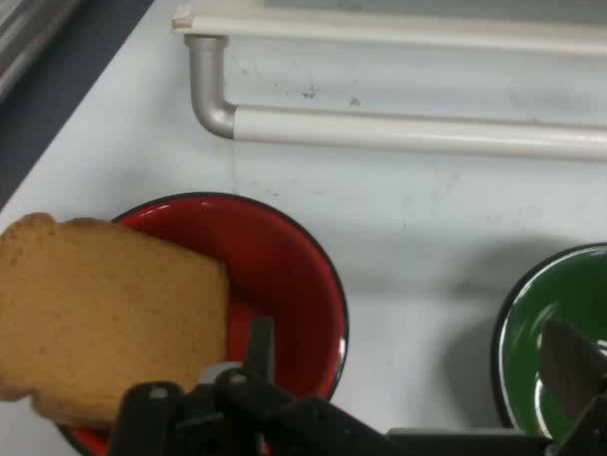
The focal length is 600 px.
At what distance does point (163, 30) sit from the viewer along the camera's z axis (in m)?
0.494

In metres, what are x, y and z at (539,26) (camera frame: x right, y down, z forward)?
(0.117, -0.100, 0.300)

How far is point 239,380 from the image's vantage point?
129 mm

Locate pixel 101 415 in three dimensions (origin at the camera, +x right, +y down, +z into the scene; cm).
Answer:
(-9.3, 8.7, 28.0)

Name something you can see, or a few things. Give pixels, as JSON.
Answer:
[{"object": "green bowl", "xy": [523, 337]}]

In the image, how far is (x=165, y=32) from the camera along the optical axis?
1.619 feet

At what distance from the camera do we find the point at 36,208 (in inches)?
16.22

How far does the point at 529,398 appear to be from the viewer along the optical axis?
342 millimetres

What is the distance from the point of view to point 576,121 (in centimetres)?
47.2

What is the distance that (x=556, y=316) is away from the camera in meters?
0.355

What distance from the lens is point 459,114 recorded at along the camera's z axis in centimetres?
47.1
